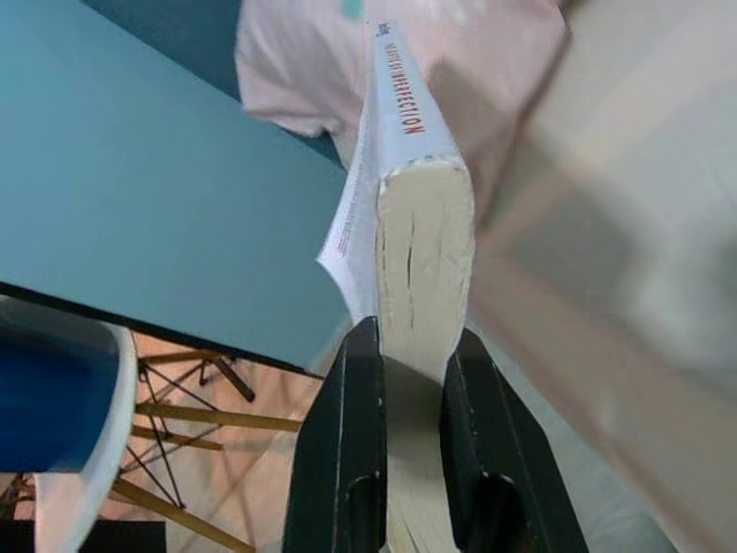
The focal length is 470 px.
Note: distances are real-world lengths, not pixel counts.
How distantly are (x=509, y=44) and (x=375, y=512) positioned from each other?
0.325 metres

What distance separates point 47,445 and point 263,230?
54.6cm

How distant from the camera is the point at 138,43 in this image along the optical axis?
644 millimetres

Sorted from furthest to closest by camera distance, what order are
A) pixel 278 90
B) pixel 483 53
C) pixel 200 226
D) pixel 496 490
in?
pixel 200 226 > pixel 278 90 > pixel 483 53 > pixel 496 490

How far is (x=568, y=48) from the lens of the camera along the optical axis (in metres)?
0.310

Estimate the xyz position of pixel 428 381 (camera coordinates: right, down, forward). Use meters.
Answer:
(0.011, 0.019, 0.081)

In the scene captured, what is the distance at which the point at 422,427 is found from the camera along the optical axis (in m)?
0.085

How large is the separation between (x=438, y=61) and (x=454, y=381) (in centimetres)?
27.7

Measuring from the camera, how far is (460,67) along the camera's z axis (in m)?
0.308

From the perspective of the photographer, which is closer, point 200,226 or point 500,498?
point 500,498

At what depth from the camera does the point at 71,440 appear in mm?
861

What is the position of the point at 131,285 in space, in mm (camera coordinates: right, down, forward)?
(-418, 29, 830)

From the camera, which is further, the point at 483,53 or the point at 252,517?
the point at 252,517

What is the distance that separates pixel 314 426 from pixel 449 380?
2.4 centimetres

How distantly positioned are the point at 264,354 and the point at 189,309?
0.214m

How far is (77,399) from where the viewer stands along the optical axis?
87.5cm

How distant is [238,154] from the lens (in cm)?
80.7

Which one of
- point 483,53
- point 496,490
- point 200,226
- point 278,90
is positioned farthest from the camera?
point 200,226

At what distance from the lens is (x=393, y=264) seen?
72mm

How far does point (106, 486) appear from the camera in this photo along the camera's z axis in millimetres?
838

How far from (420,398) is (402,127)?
4.8 centimetres

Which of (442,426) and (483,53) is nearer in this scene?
(442,426)

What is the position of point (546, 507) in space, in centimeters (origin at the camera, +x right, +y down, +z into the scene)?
(2.4, 3.2, 6.2)
